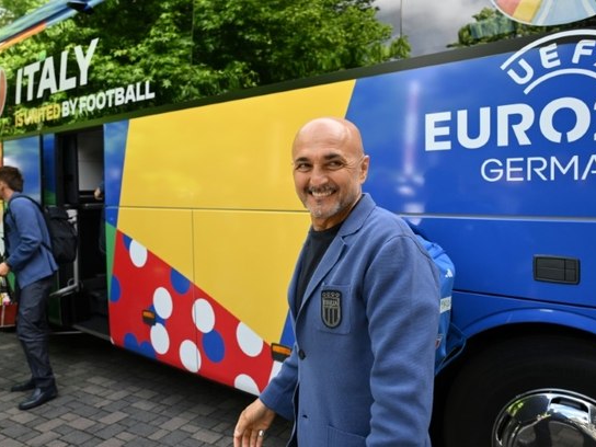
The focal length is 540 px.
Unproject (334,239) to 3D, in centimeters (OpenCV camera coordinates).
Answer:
(11, 5, 155)

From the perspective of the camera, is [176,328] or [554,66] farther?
[176,328]

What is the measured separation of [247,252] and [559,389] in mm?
2109

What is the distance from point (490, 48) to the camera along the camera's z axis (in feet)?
8.18

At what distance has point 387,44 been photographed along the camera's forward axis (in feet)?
9.56

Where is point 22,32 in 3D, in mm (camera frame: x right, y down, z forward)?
(-3041, -2112, 6083)

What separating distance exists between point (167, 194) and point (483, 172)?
265 centimetres

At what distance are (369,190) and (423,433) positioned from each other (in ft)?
6.10

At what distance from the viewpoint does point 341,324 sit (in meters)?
1.45

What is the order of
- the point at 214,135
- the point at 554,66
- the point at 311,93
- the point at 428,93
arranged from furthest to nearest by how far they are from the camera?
the point at 214,135 → the point at 311,93 → the point at 428,93 → the point at 554,66

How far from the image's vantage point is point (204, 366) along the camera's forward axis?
162 inches

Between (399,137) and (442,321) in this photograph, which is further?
(399,137)

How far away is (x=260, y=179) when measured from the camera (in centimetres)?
358

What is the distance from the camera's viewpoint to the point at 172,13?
4075 millimetres

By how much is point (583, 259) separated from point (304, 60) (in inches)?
76.2

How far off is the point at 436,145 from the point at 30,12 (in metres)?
5.69

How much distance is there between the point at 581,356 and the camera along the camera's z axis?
2.33 meters

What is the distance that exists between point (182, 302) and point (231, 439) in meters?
1.09

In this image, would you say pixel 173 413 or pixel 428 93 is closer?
pixel 428 93

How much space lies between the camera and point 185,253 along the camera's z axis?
4.23 metres

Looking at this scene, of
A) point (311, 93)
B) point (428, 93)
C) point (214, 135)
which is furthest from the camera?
point (214, 135)

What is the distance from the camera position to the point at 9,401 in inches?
186

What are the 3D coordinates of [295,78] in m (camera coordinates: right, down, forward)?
(-0.02, -0.90, 3.33)
